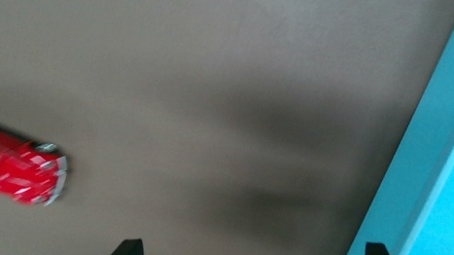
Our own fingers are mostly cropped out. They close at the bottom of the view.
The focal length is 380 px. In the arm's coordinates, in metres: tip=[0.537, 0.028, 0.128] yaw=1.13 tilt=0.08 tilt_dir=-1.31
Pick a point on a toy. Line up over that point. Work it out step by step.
Toy: pixel (16, 167)
Where the gripper would land: (276, 163)
Gap right in the image ≈ -0.194 m
Gap up in the image ≈ 0.004 m
Image right, in the arm's axes = (cos(yaw), sin(yaw)) = (cos(1.13), sin(1.13)) = (0.427, 0.904)
Image up, in the arm's axes = (-sin(yaw), cos(yaw)) = (-0.904, 0.427)
Move = gap right · image right + gap up · image up = -0.194 · (0.427, 0.904) + 0.004 · (-0.904, 0.427) = (-0.086, -0.174) m
Goal = tip + move = (0.537, 0.028) + (-0.086, -0.174) = (0.451, -0.146) m
Length of the move = √((-0.086)² + (-0.174)²) = 0.194 m
Lined up to begin with (within 0.02 m)? 0.194 ≥ 0.02, so no
